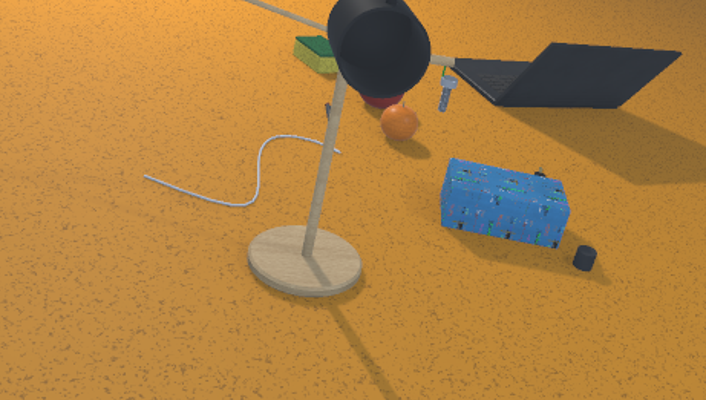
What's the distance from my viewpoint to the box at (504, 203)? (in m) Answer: 1.15
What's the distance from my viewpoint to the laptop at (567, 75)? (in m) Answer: 1.56
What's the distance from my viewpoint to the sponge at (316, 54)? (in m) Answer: 1.57
